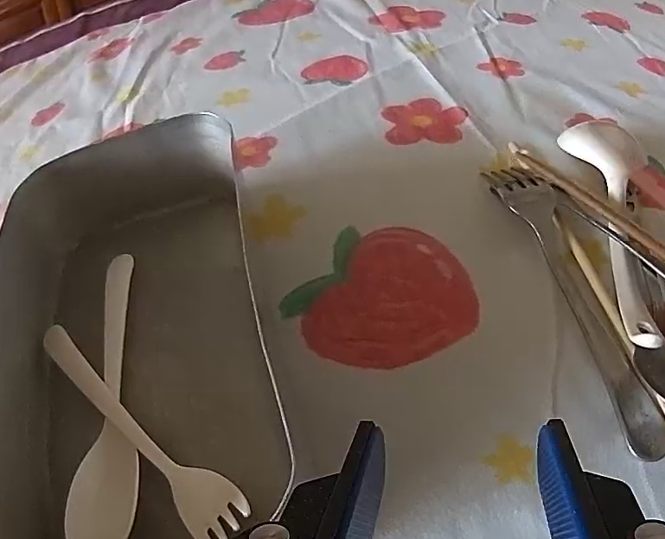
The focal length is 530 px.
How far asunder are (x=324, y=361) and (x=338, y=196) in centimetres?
10.0

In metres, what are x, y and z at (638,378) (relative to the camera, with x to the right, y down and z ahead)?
(0.118, 0.043, 0.180)

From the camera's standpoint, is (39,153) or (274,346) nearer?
(274,346)

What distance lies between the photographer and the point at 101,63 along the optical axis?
465 millimetres

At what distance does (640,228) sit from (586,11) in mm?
336

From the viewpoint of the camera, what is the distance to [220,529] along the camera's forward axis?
0.531ft

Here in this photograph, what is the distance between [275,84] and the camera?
0.373 metres

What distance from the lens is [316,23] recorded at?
447 millimetres

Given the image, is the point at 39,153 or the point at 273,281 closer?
the point at 273,281

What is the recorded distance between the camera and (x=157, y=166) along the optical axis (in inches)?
10.50

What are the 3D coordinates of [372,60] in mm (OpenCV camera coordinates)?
(24, -159, 383)

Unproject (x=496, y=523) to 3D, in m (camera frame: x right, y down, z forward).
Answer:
(0.052, 0.085, 0.158)

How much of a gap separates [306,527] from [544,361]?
143 mm

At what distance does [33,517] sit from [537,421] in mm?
199

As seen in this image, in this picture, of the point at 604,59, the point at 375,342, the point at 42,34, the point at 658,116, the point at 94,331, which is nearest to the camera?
the point at 375,342

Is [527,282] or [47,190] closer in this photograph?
[527,282]

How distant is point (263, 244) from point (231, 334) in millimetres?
54

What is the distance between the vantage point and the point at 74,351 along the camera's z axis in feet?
0.708

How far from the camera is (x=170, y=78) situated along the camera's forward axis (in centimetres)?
40.9

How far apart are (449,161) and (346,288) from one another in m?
0.104

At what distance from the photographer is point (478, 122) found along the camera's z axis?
12.26 inches

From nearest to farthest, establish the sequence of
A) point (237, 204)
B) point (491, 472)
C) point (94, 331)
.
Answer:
point (491, 472), point (94, 331), point (237, 204)

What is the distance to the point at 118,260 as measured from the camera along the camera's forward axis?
0.831 feet
